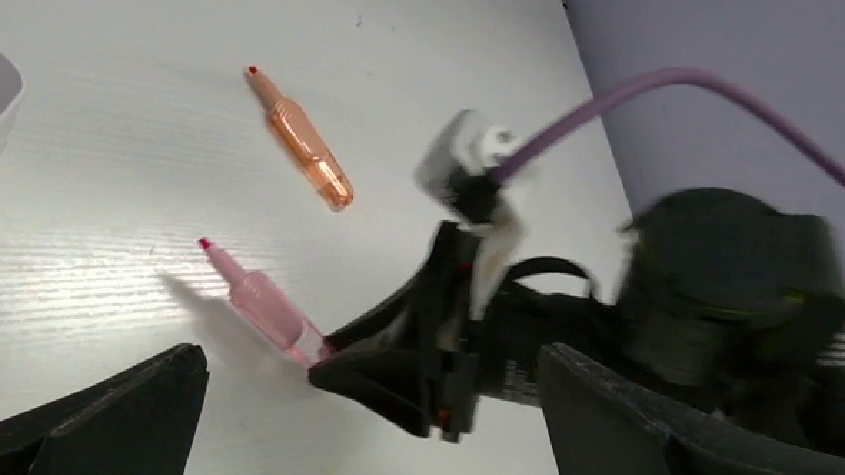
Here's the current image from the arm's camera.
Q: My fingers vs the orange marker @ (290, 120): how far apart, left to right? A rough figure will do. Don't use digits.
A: left: sixty-five millimetres
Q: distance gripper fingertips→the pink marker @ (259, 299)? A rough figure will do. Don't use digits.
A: one hundred seventy-six millimetres
